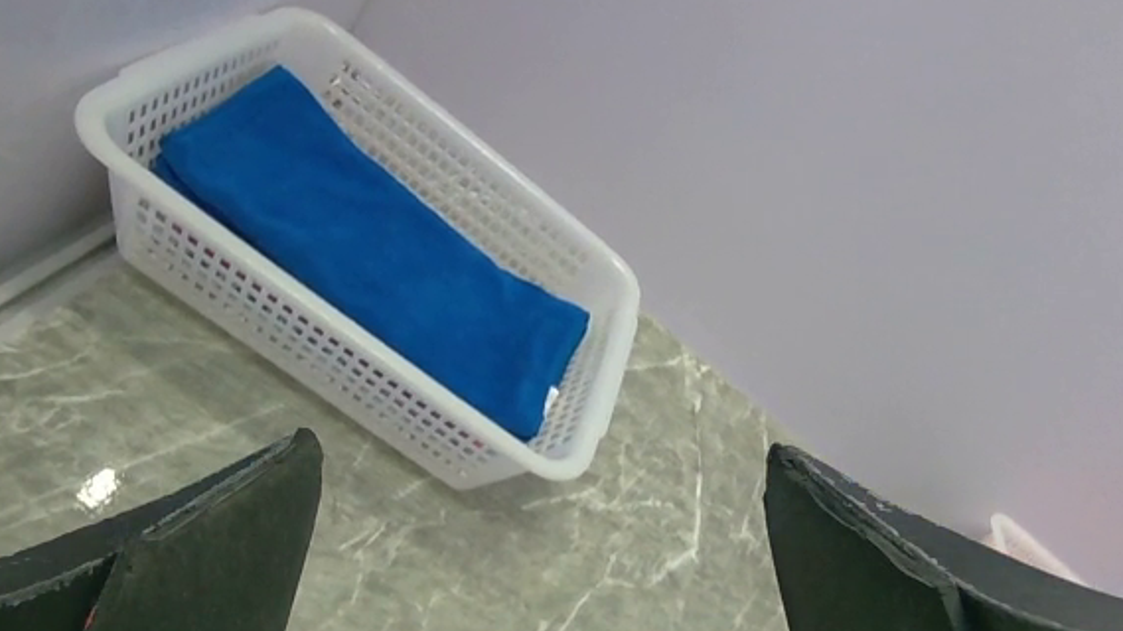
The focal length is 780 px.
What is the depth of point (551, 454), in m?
0.495
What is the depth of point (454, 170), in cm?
62.3
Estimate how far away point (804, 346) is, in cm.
82.8
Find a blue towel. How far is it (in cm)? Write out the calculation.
Pixel: (269, 164)
Edge pixels: (209, 112), (558, 381)
Size in the image = √((558 − 209)² + (381 − 112)²) = 441 px
Physical size ≈ 29.4 cm
Depth = focal length × physical size ÷ size in the image = 780 × 29.4 ÷ 441 = 52.0 cm
